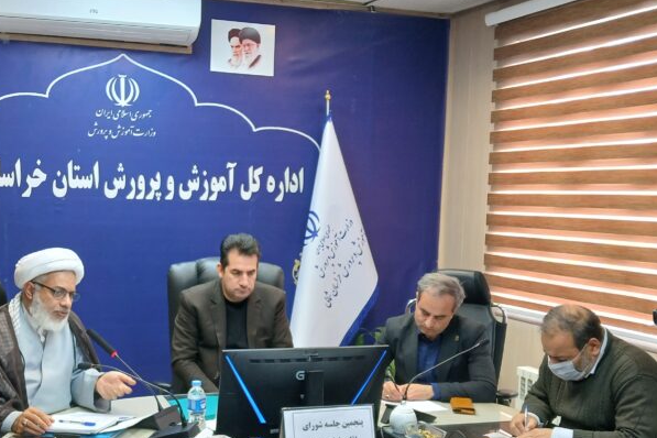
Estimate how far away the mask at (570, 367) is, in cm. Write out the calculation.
Edges: (548, 368), (590, 372)
Physical span ≈ 15.1 cm
Span in pixels = √((590 − 548)² + (372 − 368)²) = 42 px
Focal length ≈ 850 px
Distance = focal length × physical span / span in pixels = 850 × 15.1 / 42 = 305.6 cm
